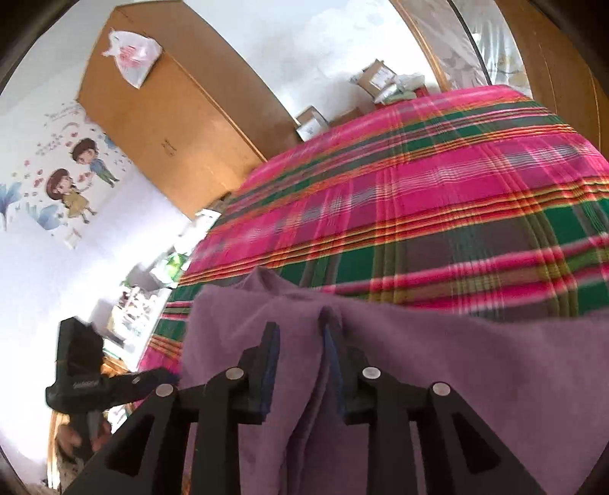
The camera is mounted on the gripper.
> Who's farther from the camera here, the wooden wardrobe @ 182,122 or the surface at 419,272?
the wooden wardrobe @ 182,122
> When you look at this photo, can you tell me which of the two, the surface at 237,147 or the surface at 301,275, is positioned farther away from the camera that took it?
the surface at 237,147
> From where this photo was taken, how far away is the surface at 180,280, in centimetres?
about 46.9 centimeters
